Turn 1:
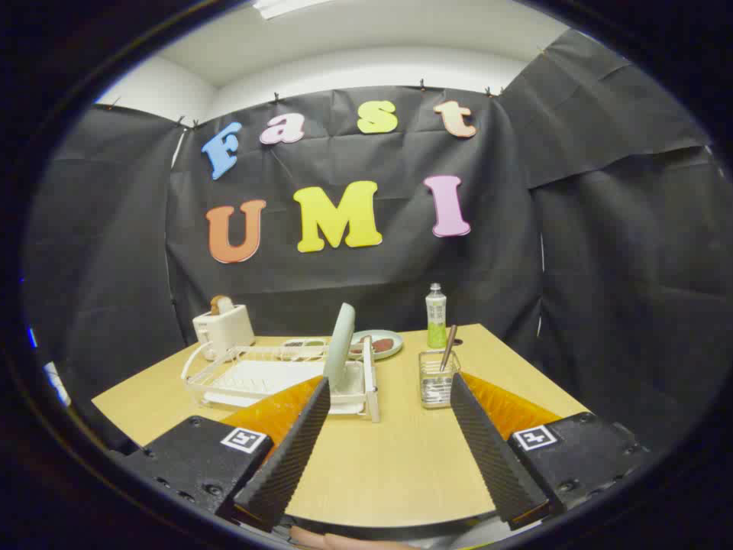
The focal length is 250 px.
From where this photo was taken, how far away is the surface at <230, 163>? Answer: 91.3 cm
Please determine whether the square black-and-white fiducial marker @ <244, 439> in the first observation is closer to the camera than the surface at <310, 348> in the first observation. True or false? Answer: true
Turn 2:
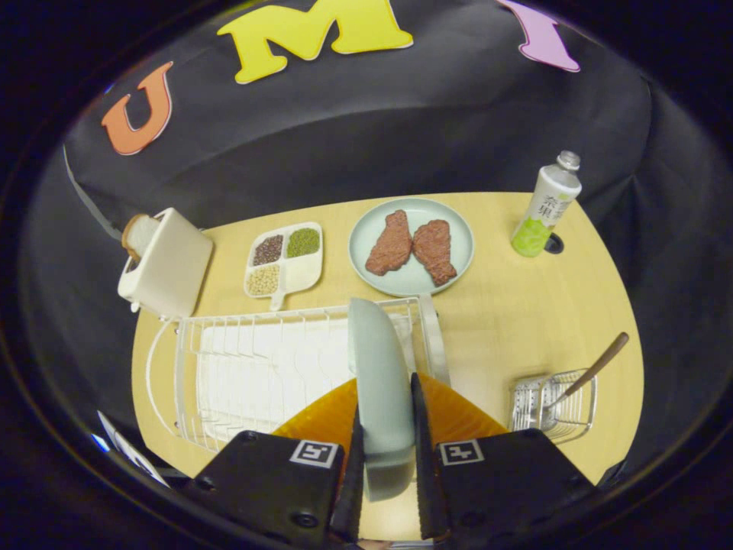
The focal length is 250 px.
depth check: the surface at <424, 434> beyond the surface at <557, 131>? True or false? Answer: false
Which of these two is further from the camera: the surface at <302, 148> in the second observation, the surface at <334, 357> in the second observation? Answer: the surface at <302, 148> in the second observation
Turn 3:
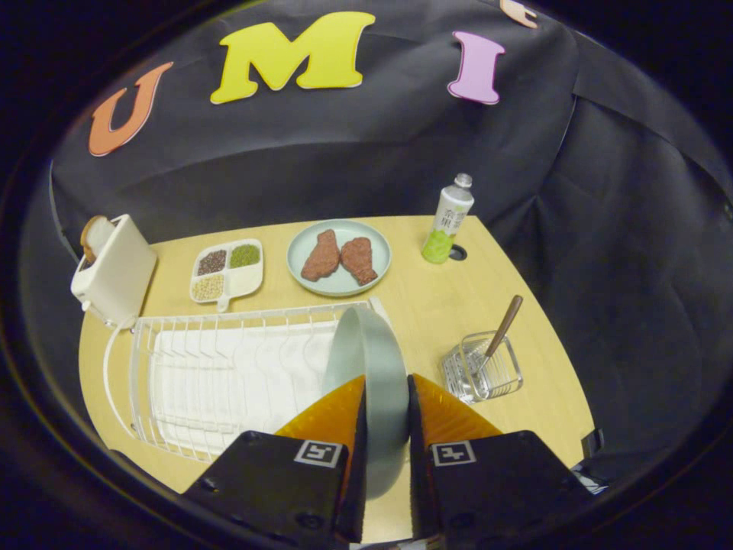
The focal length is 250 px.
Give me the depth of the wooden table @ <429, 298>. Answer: 45.2 cm
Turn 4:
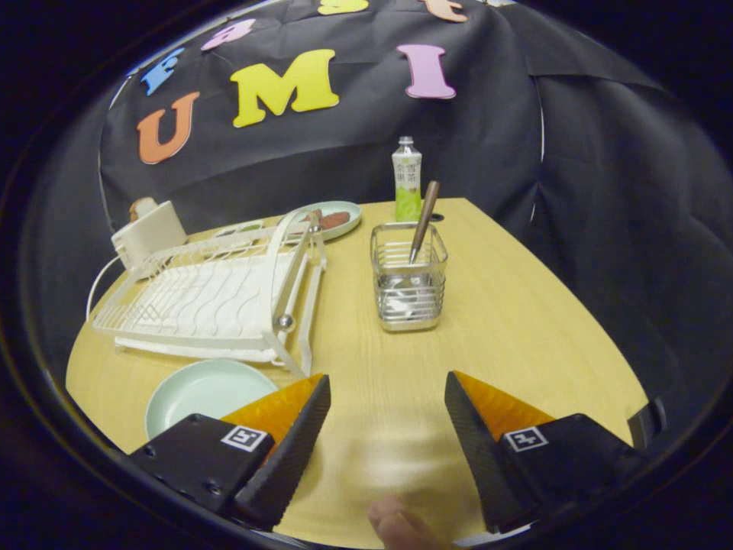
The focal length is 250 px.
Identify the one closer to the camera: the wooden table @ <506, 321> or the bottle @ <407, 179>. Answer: the wooden table
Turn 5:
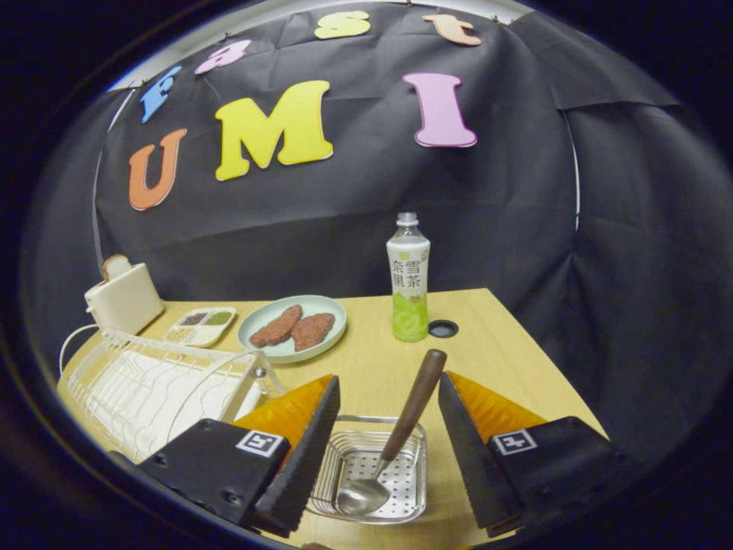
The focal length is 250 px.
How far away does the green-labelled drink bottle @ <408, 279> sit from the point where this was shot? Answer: 32.5 cm
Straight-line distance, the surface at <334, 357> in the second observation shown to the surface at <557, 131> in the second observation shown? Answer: 69.8 cm
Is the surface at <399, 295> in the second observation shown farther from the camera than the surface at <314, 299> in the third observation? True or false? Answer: false
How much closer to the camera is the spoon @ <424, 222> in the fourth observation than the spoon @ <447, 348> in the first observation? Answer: 18.7 cm
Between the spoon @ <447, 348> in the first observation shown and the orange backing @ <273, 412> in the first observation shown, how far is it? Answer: 41.8 cm
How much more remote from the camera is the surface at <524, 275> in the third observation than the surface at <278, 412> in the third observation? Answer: 59.1 cm
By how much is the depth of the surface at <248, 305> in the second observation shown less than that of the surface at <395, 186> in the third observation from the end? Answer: 21.4 cm
